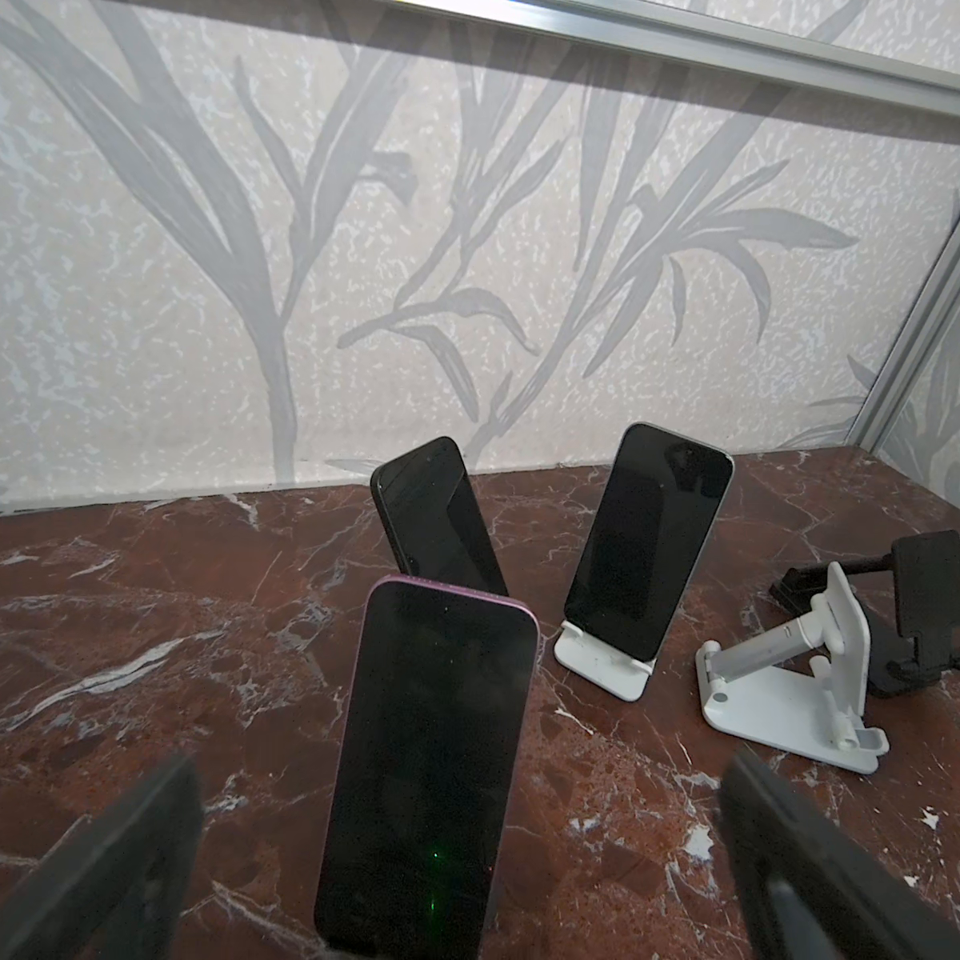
required lateral move for the dark stand near (914, 651)	right
left or right from the jaws to the dark phone near (669, 478)	right
TCP advance needed to reach the dark phone near (669, 478) (cm)	25
TCP advance needed to reach the dark stand near (914, 651) (cm)	23
